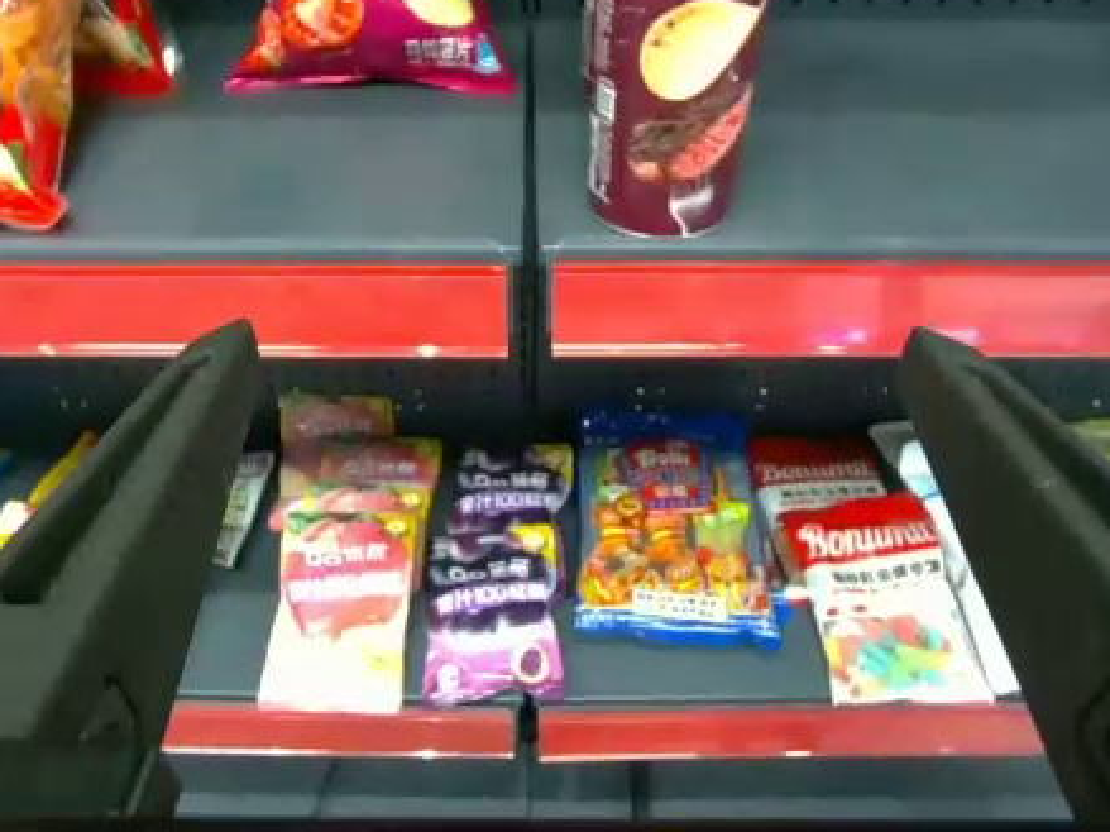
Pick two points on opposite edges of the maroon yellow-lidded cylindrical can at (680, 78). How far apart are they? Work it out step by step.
Physical span ~ 6.2 cm
Edge pixels: (593, 75), (752, 81)
Span in the image = sqrt((752 - 593)**2 + (81 - 75)**2) = 159 px
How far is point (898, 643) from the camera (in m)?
0.640
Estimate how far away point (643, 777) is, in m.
0.980
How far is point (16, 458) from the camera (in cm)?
80.7
